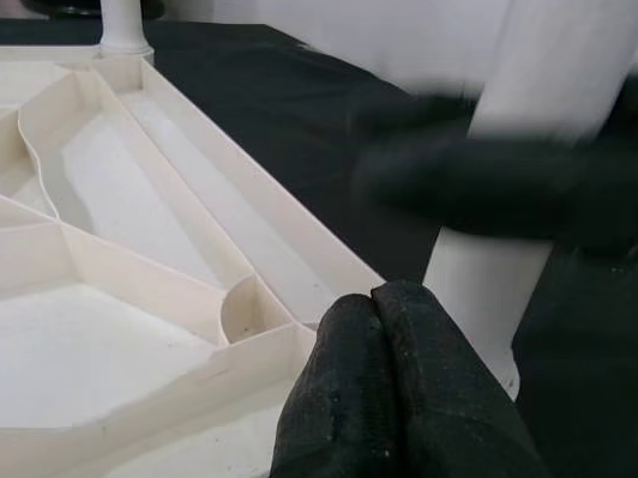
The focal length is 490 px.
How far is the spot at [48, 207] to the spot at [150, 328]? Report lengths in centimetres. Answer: Around 11.2 centimetres.
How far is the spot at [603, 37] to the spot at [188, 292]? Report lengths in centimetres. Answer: Around 17.2 centimetres.
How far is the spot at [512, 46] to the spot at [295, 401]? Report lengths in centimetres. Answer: Around 9.5 centimetres.
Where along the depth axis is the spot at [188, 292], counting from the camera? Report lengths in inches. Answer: Maybe 8.3 inches.
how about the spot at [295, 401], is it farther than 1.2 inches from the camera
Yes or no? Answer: Yes
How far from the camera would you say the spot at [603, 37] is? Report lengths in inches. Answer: Roughly 4.1 inches from the viewpoint.
